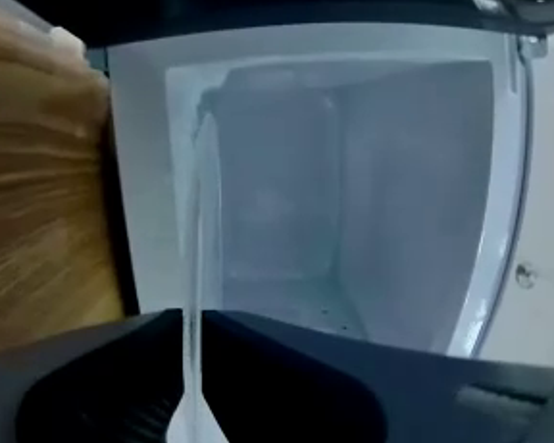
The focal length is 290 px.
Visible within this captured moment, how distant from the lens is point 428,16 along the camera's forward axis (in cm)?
11.4

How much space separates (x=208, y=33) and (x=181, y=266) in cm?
12.2

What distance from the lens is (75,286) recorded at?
12.0 centimetres

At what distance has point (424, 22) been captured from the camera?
12.0 cm

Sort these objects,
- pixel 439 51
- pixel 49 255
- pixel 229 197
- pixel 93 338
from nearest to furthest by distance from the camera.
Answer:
pixel 93 338, pixel 49 255, pixel 439 51, pixel 229 197

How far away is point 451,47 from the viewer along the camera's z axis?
0.448 feet

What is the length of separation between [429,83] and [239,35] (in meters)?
0.167

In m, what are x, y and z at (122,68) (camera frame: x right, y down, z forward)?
(-0.071, -0.073, 0.111)

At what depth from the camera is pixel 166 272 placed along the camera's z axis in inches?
6.19

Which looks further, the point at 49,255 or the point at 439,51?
the point at 439,51

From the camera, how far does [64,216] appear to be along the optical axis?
0.110 m

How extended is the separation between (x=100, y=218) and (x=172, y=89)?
0.086m

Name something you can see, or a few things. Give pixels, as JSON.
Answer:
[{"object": "clear glass turntable plate", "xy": [199, 241]}]

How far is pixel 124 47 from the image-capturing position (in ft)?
0.353

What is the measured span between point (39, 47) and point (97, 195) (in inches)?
3.37

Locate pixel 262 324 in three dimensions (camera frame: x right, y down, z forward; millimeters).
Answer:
(-4, 34, 96)

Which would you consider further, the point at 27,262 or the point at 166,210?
the point at 166,210

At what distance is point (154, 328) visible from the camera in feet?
0.298
